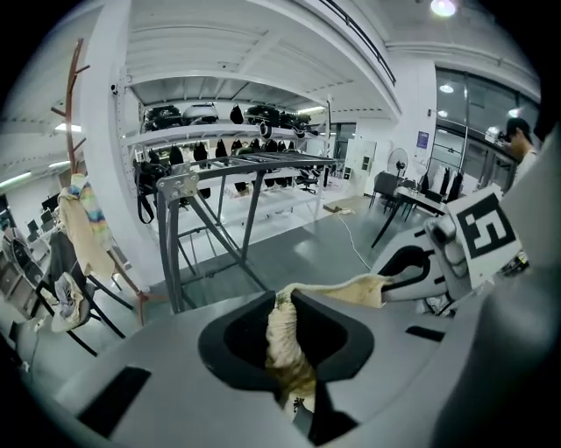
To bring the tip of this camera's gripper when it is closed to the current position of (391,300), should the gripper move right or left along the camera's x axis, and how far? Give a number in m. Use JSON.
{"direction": "right", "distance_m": 0.131}

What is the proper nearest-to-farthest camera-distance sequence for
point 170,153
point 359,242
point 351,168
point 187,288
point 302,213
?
1. point 187,288
2. point 170,153
3. point 359,242
4. point 302,213
5. point 351,168

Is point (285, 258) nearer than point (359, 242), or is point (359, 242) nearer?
point (285, 258)

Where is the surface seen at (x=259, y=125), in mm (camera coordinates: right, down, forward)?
(-175, -846, 947)

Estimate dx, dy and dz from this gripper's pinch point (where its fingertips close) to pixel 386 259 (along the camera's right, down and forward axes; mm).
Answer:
(138, -7, 41)

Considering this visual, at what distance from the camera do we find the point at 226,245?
418 mm

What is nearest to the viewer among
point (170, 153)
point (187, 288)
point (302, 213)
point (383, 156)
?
point (187, 288)

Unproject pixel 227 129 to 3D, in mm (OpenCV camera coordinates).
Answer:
(-400, -736, 840)

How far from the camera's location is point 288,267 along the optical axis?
3.930 feet

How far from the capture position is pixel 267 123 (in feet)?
3.33

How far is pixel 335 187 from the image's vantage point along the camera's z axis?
4594 mm

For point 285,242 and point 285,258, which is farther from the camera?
point 285,242

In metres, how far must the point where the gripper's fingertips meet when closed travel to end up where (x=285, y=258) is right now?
1.21

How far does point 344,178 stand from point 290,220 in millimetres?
3169

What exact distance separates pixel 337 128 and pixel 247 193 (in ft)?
15.93

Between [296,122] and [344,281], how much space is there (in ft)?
5.37

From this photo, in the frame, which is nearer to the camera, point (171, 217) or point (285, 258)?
point (171, 217)

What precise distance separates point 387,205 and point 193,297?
391.7 centimetres

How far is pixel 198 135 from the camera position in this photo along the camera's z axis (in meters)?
1.09

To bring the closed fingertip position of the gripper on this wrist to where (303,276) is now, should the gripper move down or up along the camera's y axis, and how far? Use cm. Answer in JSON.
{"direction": "down", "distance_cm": 38.8}

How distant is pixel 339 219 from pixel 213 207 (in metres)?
1.87

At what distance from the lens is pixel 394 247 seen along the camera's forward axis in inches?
5.82

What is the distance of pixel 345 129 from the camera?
3994mm

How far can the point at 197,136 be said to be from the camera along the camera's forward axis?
1.12 metres

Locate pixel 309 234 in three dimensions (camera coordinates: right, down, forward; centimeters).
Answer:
(37.9, 11.3, 165.0)

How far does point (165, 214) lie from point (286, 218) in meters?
2.04

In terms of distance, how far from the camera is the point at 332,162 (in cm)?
55.6
